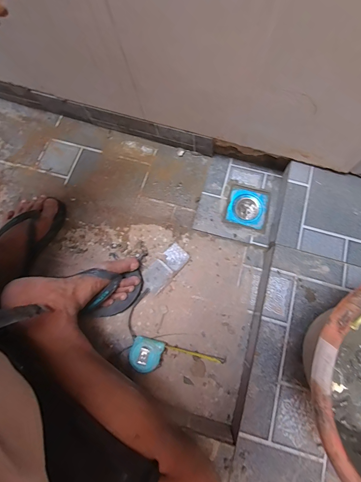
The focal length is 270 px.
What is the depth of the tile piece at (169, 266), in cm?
63.5
